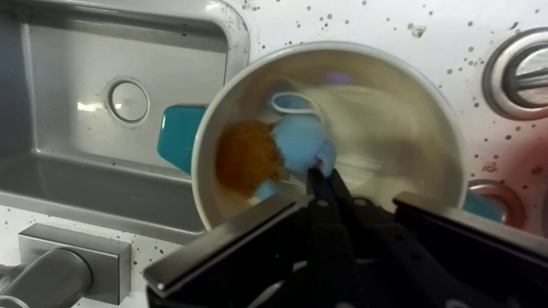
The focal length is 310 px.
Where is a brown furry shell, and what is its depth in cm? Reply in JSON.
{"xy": [250, 163], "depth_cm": 17.1}
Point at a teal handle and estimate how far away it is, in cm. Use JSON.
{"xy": [183, 116], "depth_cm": 15.5}
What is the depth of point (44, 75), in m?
0.309
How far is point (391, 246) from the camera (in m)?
0.093
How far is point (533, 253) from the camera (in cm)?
9.1
